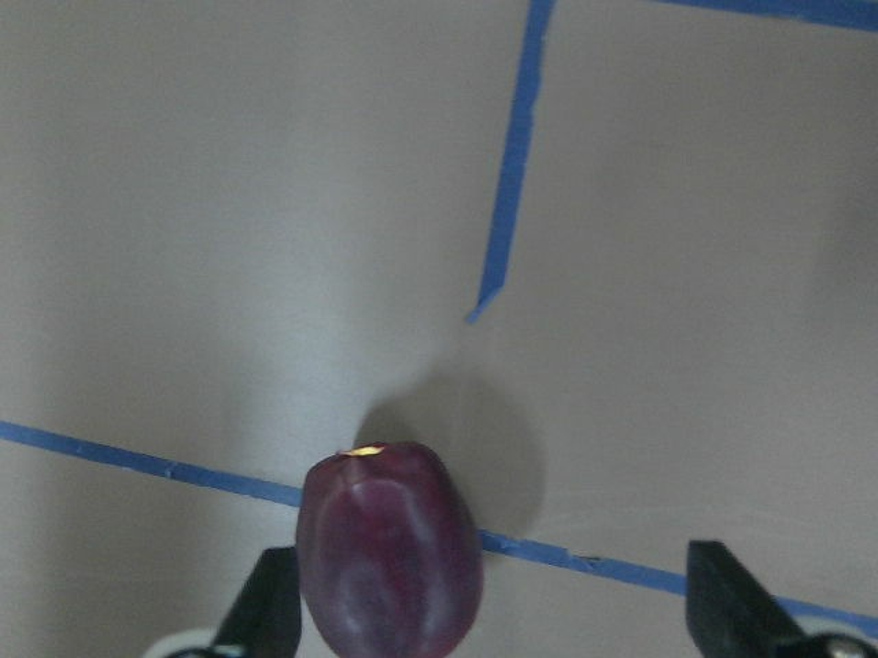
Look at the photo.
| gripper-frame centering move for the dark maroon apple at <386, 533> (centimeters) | 3.2 to the left; 2.5 down |
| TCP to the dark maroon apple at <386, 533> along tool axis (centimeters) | 7.1 |
